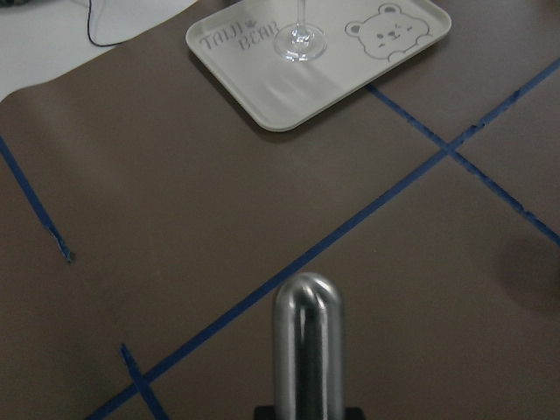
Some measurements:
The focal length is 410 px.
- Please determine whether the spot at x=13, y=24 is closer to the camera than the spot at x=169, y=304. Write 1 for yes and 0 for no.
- 0
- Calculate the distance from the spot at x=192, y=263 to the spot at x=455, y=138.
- 34.0 cm
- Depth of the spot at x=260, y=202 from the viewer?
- 45.8 cm
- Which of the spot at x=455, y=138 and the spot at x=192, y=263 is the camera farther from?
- the spot at x=455, y=138
